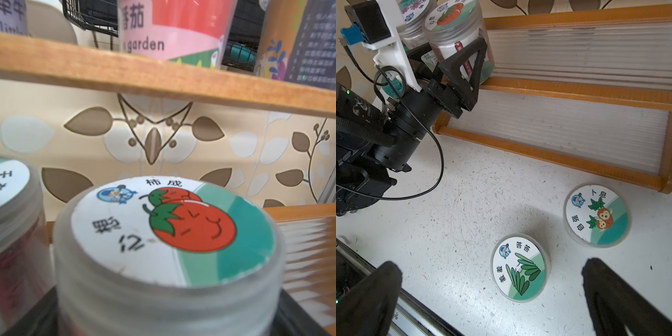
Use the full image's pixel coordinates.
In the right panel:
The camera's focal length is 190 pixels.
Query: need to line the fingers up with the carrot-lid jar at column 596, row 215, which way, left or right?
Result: right
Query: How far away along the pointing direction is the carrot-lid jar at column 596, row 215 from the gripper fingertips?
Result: 14.0 cm
